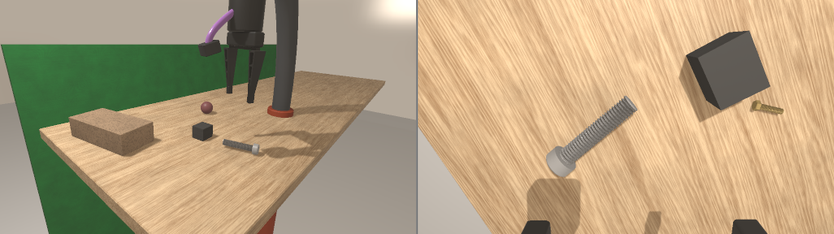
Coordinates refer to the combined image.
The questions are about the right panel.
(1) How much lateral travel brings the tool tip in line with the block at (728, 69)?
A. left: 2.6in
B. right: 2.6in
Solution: B
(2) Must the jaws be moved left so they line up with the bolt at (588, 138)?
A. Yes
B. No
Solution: A
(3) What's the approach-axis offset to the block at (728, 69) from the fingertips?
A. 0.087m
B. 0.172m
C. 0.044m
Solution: A
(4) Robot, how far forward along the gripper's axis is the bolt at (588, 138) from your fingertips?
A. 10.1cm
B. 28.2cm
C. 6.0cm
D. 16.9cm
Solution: A
